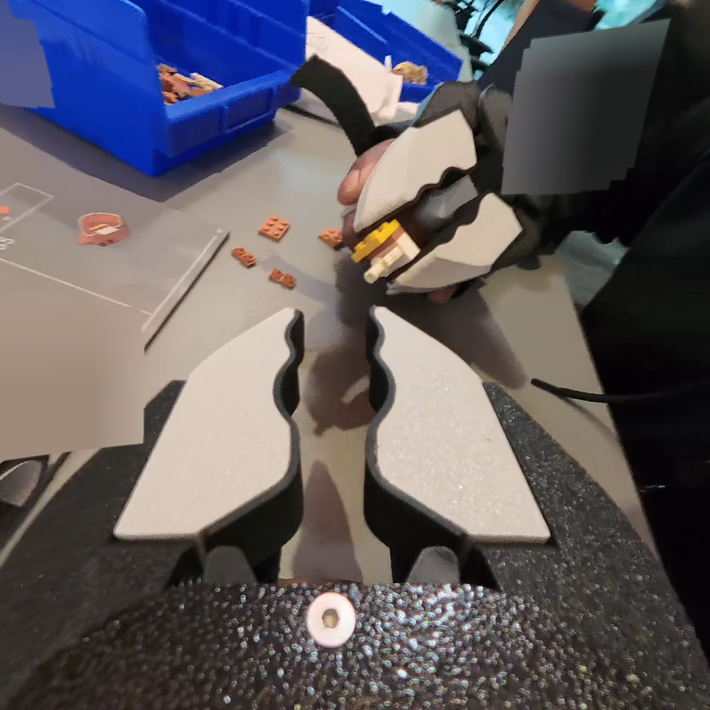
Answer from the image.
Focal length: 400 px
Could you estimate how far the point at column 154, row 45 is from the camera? 399 millimetres
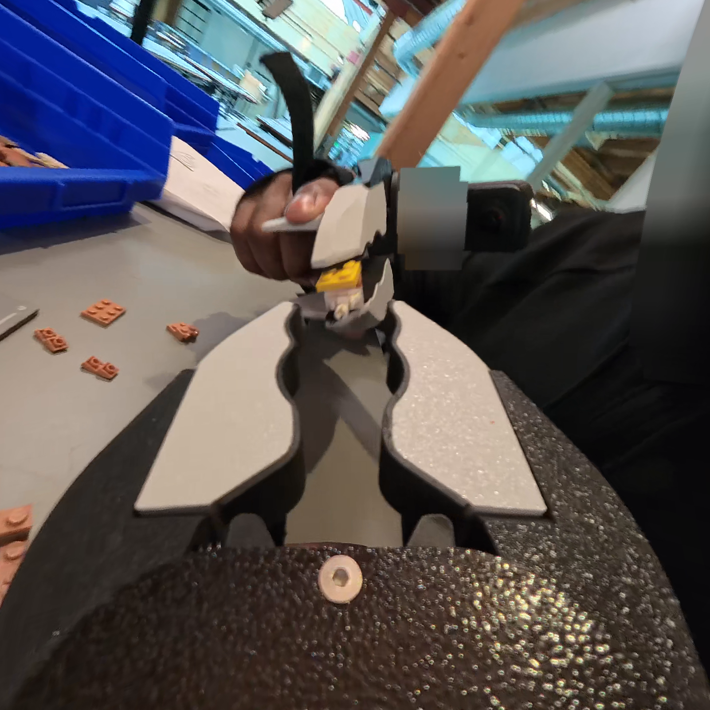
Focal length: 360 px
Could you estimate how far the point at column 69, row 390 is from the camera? 183 millimetres
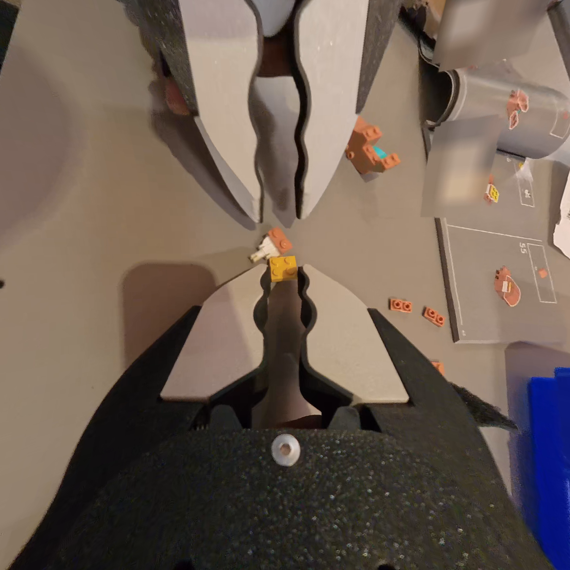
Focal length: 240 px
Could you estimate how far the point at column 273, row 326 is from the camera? 147 millimetres
